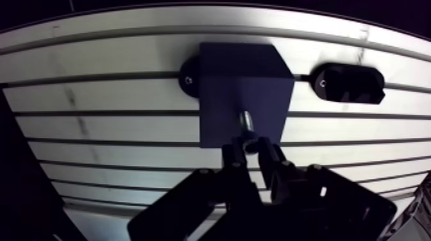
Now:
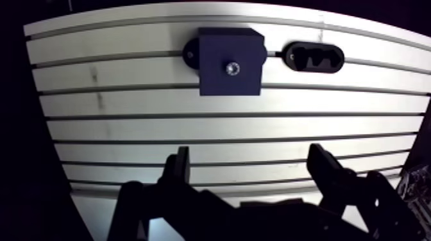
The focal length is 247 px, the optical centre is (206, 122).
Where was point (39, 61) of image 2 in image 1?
[9, 80]
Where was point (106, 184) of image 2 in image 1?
[101, 201]
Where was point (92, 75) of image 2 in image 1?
[69, 98]
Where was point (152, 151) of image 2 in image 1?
[148, 177]
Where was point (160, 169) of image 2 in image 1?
[157, 193]
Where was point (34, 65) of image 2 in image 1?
[4, 84]
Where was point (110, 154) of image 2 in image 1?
[101, 176]
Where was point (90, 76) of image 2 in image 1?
[67, 99]
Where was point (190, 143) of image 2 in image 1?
[190, 171]
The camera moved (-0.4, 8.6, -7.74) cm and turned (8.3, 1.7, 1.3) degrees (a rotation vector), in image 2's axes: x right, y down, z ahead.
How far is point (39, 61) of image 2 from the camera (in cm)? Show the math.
Same point in image 1: (9, 80)
Lens distortion: too large to triangulate
Depth ≈ 32.8 cm
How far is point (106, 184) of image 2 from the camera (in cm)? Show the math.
Same point in image 1: (101, 201)
Lens distortion: too large to triangulate
Depth ≈ 46.0 cm
